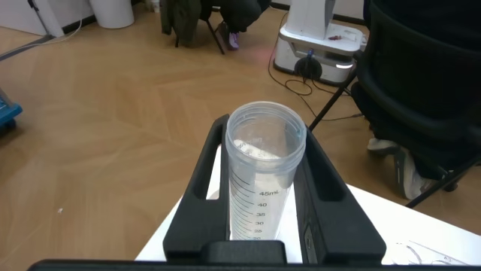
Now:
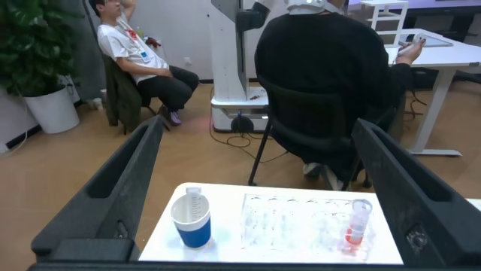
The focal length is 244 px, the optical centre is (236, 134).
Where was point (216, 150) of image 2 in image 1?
[271, 90]
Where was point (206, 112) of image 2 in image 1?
[269, 42]
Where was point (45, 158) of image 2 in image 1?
[95, 52]
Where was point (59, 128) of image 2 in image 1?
[114, 24]
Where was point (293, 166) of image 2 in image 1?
[356, 135]
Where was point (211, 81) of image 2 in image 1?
[286, 7]
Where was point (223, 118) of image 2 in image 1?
[289, 55]
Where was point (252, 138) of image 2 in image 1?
[315, 87]
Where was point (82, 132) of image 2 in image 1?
[135, 33]
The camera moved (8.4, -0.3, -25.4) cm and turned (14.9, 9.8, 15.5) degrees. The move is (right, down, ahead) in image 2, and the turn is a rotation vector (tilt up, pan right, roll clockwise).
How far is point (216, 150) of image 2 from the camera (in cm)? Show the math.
Same point in image 1: (271, 90)
Lens distortion: small
With the camera's turn undone = (271, 90) rotated by (-14.9, -9.8, -15.5) degrees = (225, 151)
Disparity in x = 225 - 216 = 9 px, too small to triangulate
Depth by eye ≈ 202.4 cm
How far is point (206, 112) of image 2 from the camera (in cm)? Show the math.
Same point in image 1: (269, 42)
Lens distortion: small
With the camera's turn undone = (269, 42) rotated by (-14.9, -9.8, -15.5) degrees = (211, 109)
Disparity in x = 211 - 206 = 5 px, too small to triangulate
Depth by eye ≈ 265.4 cm
